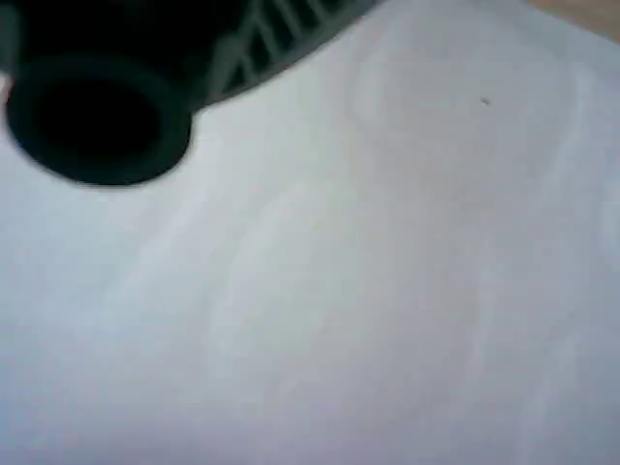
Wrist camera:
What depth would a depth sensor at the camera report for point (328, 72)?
~18.4cm

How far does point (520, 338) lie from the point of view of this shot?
~23.5cm

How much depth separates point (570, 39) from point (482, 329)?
~5.5cm

